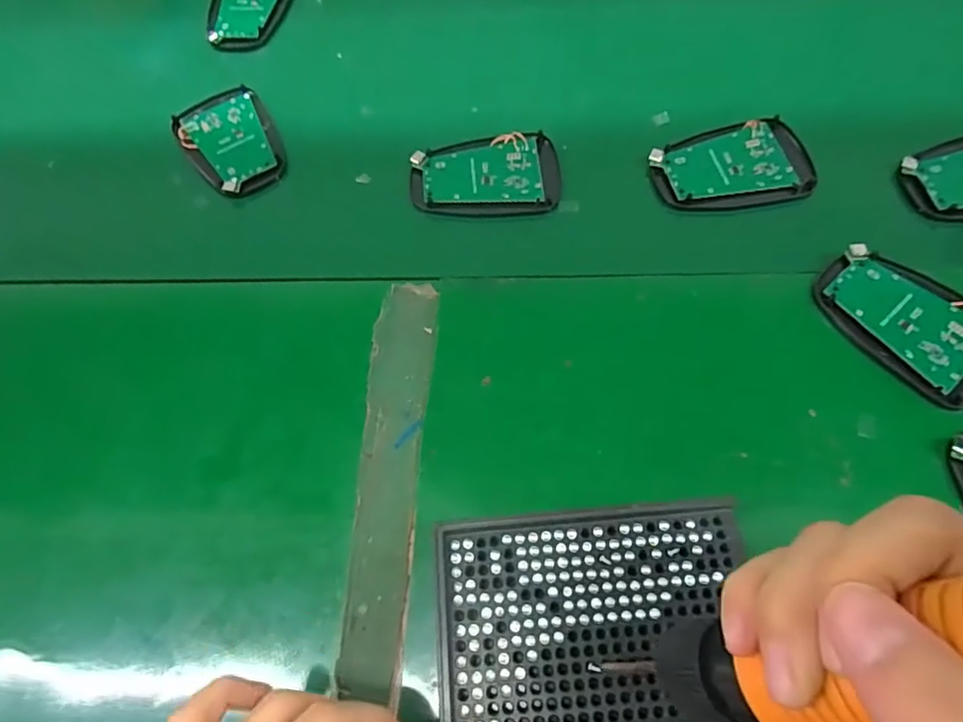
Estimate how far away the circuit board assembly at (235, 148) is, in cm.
41.1
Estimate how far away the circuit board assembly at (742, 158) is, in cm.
37.1
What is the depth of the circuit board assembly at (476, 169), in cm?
38.2
